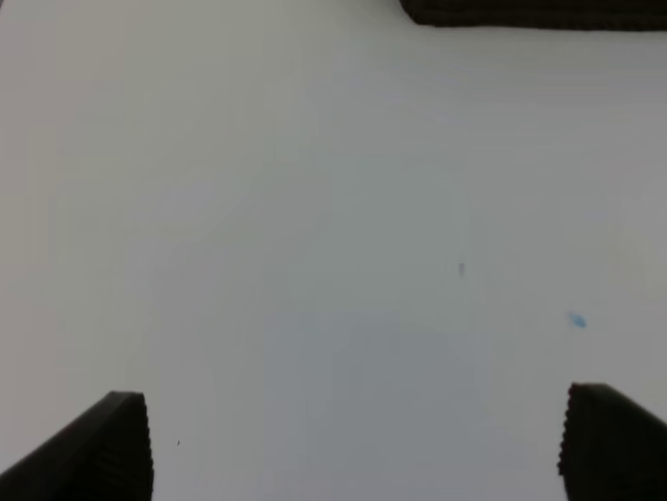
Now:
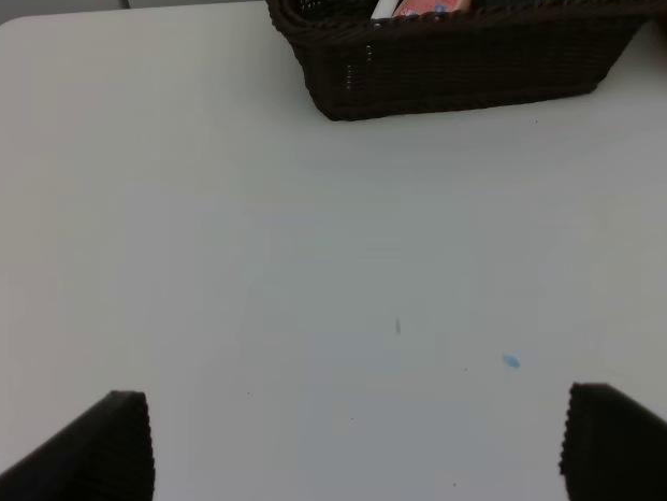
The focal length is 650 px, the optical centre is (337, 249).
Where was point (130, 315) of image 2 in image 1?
[185, 214]
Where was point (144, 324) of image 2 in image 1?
[199, 225]
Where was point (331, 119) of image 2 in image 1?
[416, 23]
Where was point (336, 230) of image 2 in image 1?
[409, 150]
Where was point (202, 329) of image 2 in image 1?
[257, 239]
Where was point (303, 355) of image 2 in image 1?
[359, 280]
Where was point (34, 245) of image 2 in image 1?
[91, 125]
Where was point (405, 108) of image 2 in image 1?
[502, 19]
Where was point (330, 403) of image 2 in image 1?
[382, 334]
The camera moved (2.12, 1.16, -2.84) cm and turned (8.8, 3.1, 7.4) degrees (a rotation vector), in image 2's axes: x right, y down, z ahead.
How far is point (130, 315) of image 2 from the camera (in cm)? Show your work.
Match in image 1: (185, 214)
Lens distortion: small
With the camera's turn undone = (185, 214) rotated by (-8.8, -3.1, -7.4) degrees = (150, 337)
Disparity in y = 337 - 315 = 22 px
Pixels from centre = 337 - 249 = 88 px
Depth = (focal length · move down - pixels from centre · move ahead) / disparity = (650 · 1.16 - 88 · (-2.84)) / 22 = (754 - (-249.92)) / 22 = 1003.92 / 22 = 45.6 cm
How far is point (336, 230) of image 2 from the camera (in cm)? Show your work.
Match in image 1: (409, 150)
Lens distortion: small
With the camera's turn undone = (409, 150) rotated by (-8.8, -3.1, -7.4) degrees = (366, 245)
Disparity in x = 366 - 336 = 30 px
Pixels from centre = 366 - 337 = 29 px
Depth = (focal length · move right - pixels from centre · move ahead) / disparity = (650 · 2.12 - 29 · (-2.84)) / 30 = (1378 - (-82.36)) / 30 = 1460.36 / 30 = 48.7 cm
